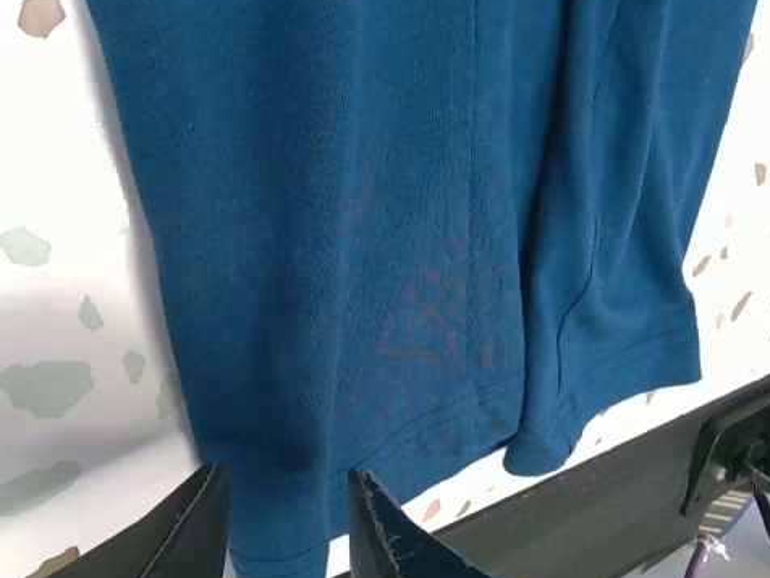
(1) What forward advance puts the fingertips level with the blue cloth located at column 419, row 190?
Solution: 2.5 inches
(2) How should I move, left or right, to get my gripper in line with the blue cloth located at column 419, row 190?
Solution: right
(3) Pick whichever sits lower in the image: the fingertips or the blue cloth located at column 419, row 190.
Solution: the fingertips
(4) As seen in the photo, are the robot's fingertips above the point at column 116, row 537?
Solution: yes
